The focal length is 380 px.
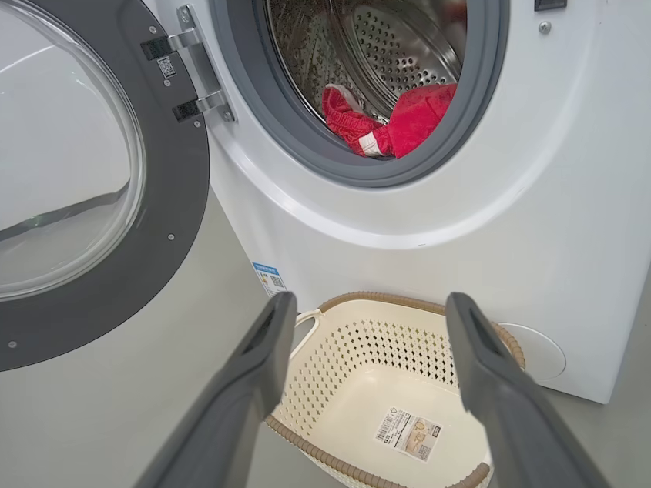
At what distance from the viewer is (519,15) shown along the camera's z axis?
28.4 cm

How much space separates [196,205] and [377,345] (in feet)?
1.105

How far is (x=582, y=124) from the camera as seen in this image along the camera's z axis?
0.280m

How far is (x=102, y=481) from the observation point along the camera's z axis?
1.911 feet

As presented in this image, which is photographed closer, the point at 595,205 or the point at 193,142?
the point at 595,205

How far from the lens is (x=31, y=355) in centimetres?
45.7

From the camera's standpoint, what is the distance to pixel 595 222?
0.313 m

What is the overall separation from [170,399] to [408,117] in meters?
0.619

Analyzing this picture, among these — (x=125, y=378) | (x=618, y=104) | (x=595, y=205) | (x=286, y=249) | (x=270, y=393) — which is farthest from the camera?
(x=125, y=378)

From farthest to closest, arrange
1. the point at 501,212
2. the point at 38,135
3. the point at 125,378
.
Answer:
the point at 125,378, the point at 38,135, the point at 501,212

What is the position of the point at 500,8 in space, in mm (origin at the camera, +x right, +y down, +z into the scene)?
(133, -181, 290)

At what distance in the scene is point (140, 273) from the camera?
20.29 inches

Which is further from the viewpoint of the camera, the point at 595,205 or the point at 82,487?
the point at 82,487

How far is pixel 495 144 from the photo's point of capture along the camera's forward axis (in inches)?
13.69

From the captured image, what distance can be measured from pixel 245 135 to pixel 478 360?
52.7 cm

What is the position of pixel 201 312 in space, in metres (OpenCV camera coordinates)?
(-0.284, 0.159, 0.879)

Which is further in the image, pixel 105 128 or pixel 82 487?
pixel 82 487

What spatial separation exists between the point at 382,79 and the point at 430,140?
450mm

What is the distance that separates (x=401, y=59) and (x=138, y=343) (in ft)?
2.642

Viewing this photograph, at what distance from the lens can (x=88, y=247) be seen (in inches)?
18.62

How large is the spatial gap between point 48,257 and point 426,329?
0.470 meters

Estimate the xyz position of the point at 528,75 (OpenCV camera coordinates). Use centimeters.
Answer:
(16.3, -13.7, 30.2)

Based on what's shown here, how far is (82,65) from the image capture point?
0.420m
